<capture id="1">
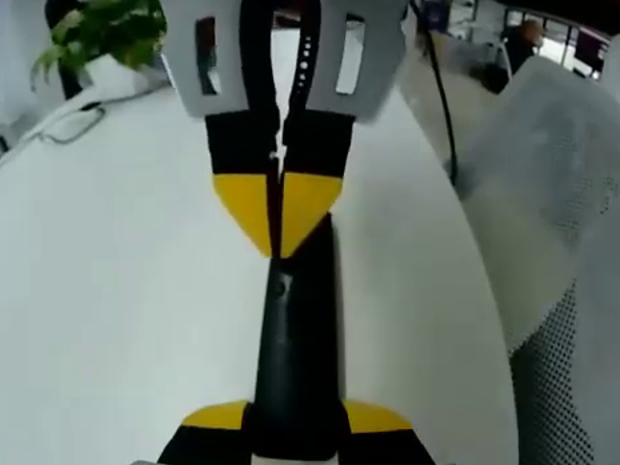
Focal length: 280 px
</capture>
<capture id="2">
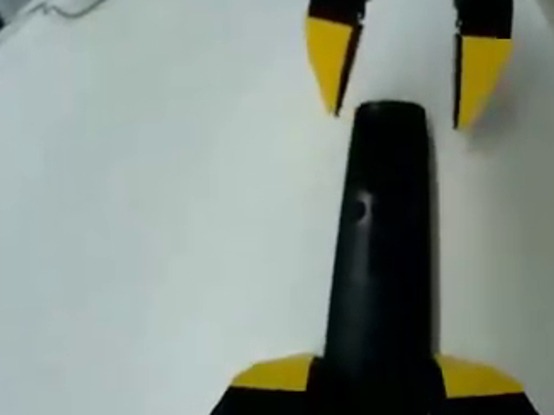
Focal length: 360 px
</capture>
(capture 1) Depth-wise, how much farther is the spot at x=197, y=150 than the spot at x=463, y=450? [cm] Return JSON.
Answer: {"estimate_cm": 18.5}
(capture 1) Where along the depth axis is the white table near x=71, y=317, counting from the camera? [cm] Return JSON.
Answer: {"estimate_cm": 13.9}
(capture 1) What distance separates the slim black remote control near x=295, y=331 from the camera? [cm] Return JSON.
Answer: {"estimate_cm": 12.6}
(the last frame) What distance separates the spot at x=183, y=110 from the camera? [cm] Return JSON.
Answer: {"estimate_cm": 22.8}
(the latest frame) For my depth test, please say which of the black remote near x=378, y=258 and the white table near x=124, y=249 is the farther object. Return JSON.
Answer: {"estimate": "white table"}
